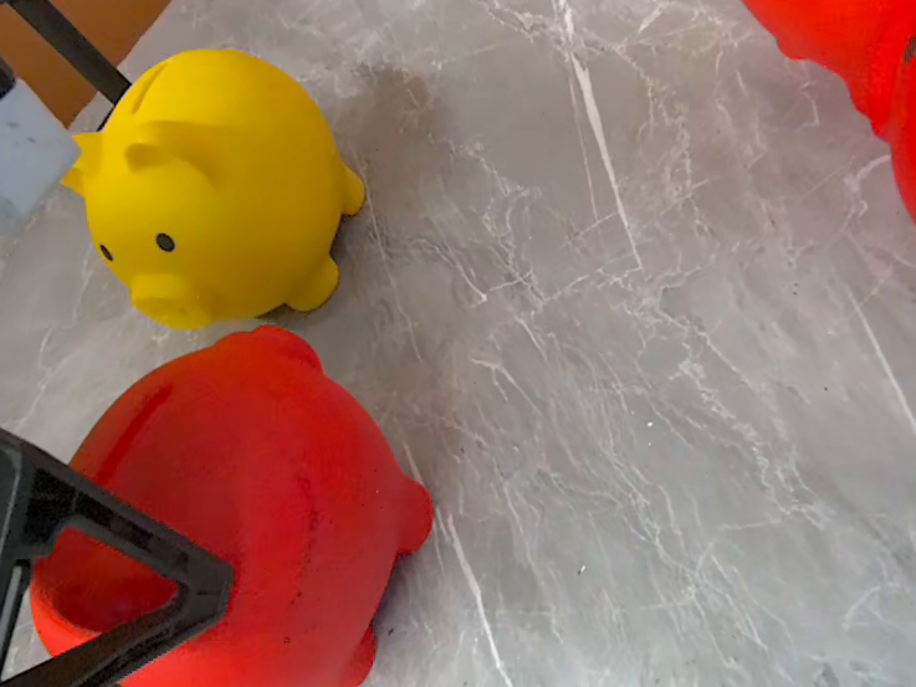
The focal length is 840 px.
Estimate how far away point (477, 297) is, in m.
0.357
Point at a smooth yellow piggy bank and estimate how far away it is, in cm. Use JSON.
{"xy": [219, 190], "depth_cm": 33.1}
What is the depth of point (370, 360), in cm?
36.7
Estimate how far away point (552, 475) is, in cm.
30.1
